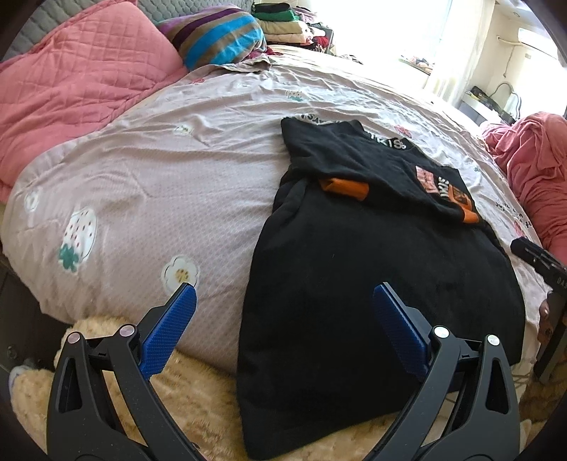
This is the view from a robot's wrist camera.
Say the depth of the spot at 274,125. 35 centimetres
Would the spot at 252,49 be farther from the viewpoint than the spot at 416,224? Yes or no? yes
Find the distance between the spot at 416,224 and the spot at 344,180. 11 centimetres
How much is the distance from the spot at 278,58 to the spot at 252,49? 28 centimetres
The spot at 344,180 — depth? 24 centimetres
